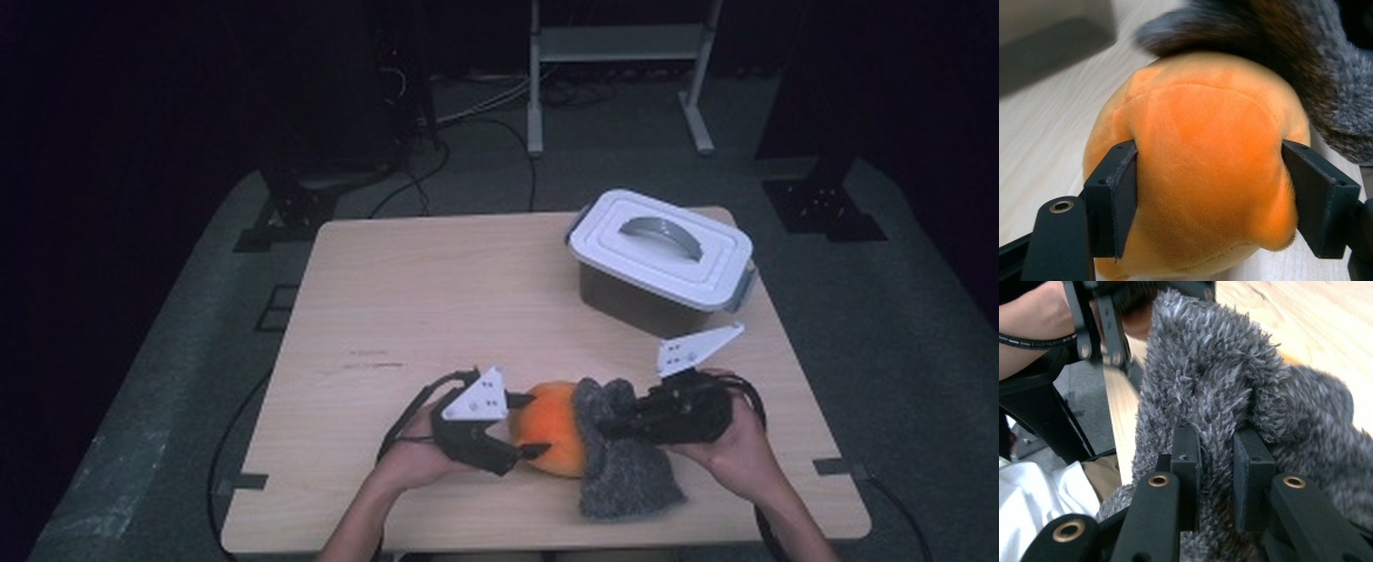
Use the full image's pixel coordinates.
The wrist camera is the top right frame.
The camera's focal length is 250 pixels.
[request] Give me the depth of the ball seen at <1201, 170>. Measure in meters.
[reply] 0.086 m
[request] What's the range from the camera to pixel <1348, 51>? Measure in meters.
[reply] 0.124 m
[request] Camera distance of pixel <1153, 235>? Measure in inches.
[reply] 3.7 in
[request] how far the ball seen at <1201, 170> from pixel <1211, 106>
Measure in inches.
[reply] 0.9 in
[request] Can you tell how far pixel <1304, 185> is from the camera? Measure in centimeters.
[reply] 8.2 cm
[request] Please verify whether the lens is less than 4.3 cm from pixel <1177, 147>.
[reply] no
